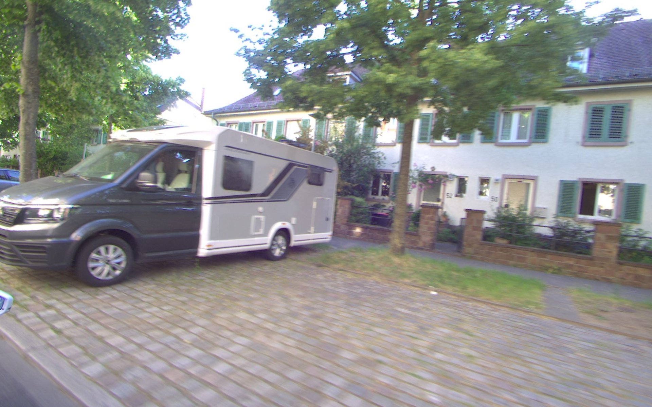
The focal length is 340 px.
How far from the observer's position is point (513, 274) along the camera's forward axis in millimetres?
7842

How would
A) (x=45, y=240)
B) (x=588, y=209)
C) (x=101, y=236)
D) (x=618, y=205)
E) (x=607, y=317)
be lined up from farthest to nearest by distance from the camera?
(x=588, y=209)
(x=618, y=205)
(x=607, y=317)
(x=101, y=236)
(x=45, y=240)

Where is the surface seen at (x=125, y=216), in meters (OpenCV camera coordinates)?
(-2.90, 0.06, 4.83)

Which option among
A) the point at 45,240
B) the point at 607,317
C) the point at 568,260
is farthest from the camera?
the point at 568,260

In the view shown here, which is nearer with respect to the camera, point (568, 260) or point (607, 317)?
point (607, 317)

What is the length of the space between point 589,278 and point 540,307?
4891 millimetres

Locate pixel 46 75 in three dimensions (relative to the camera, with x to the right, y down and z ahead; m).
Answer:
(-6.54, -3.07, 7.80)

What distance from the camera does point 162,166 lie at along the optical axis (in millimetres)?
6672

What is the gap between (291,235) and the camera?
794cm

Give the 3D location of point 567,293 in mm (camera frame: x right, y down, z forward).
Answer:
(5004, 1625, 6991)

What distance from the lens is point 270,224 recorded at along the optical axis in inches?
288

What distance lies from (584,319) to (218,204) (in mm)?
6402

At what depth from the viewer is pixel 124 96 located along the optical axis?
8.10m

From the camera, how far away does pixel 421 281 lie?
22.0 ft

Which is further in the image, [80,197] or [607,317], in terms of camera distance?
[607,317]

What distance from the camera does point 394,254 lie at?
27.3ft

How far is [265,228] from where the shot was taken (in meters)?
7.24

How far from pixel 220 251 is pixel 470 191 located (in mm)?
11801

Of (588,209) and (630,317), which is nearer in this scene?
(630,317)

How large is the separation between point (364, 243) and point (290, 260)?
184 inches

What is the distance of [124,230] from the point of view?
190 inches

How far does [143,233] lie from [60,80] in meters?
5.68

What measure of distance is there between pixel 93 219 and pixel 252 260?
363 cm
